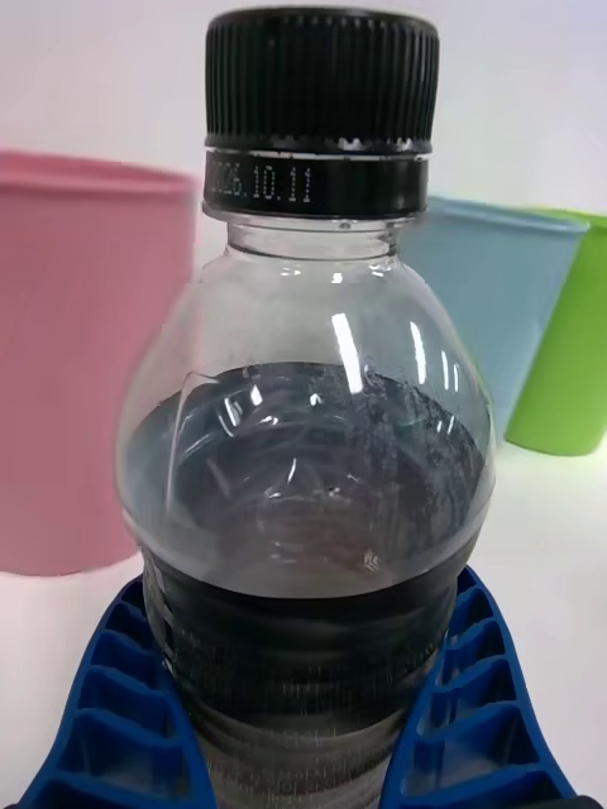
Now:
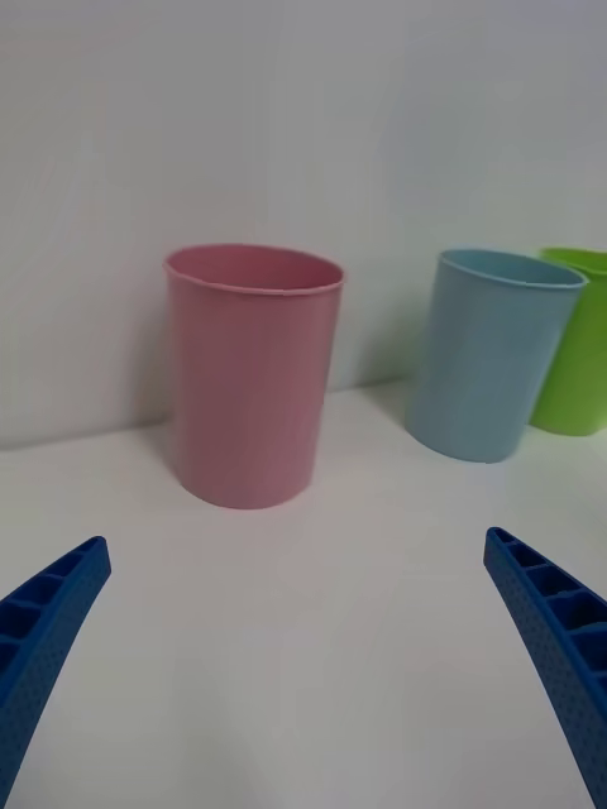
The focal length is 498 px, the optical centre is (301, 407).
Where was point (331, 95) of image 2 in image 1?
out of view
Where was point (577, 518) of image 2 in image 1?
[578, 586]
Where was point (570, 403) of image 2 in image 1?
[562, 412]
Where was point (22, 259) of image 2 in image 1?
out of view
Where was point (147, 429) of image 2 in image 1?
out of view
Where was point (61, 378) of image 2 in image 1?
out of view
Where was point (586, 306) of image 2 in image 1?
[584, 275]
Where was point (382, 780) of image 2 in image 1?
out of view
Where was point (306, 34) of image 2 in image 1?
out of view
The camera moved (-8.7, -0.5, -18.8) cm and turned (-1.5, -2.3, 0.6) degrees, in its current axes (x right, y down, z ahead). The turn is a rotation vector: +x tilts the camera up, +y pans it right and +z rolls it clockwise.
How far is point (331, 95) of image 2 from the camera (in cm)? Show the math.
Match in image 1: out of view, so can't triangulate
Estimated depth ≈ 52.5 cm
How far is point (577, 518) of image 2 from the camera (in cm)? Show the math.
Match in image 1: (578, 586)
Lens distortion: small
With the camera's turn undone = (578, 586) rotated by (1.5, 2.3, -0.6) degrees = (604, 572)
Shift in y = 572 - 518 = 54 px
Pixels from centre = 572 - 407 = 165 px
Depth = (focal length × move down - pixels from centre × move ahead) / shift = (498 × (-0.5) - 165 × (-18.8)) / 54 = (-249 - (-3102)) / 54 = 2853 / 54 = 52.8 cm
